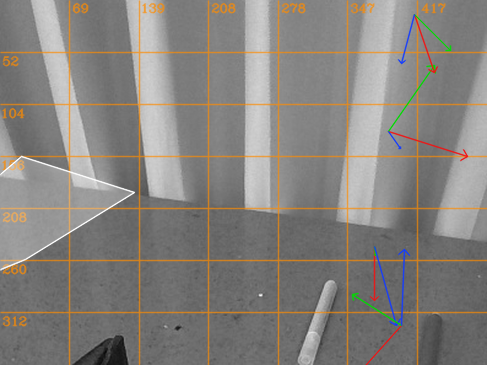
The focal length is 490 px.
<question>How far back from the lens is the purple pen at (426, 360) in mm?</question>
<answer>477 mm</answer>
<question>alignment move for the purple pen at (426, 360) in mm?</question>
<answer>right: 139 mm and down: 258 mm</answer>
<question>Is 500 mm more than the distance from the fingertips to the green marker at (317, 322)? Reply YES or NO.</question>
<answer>YES</answer>
